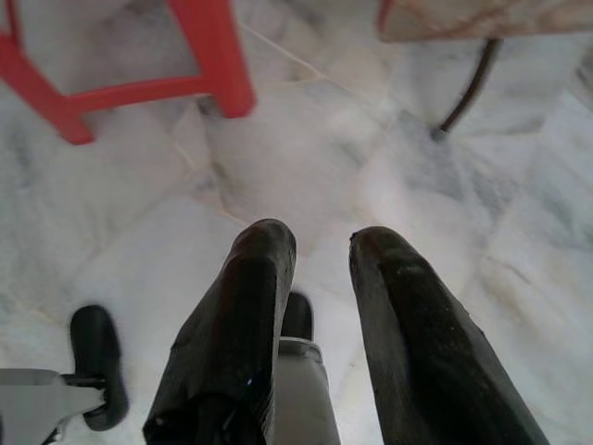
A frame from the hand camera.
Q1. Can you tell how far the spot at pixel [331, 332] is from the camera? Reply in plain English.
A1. From the viewpoint of this photo, the spot at pixel [331, 332] is 64.4 cm away.

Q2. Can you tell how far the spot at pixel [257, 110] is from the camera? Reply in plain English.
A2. From the viewpoint of this photo, the spot at pixel [257, 110] is 67.6 cm away.

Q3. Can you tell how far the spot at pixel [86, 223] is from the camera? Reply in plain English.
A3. From the viewpoint of this photo, the spot at pixel [86, 223] is 64.1 cm away.

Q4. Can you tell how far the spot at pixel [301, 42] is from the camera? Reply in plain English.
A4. From the viewpoint of this photo, the spot at pixel [301, 42] is 69.6 cm away.

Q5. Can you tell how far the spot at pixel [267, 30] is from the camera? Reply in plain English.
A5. From the viewpoint of this photo, the spot at pixel [267, 30] is 69.5 cm away.

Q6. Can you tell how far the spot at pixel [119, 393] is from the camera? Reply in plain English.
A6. From the viewpoint of this photo, the spot at pixel [119, 393] is 60.6 cm away.

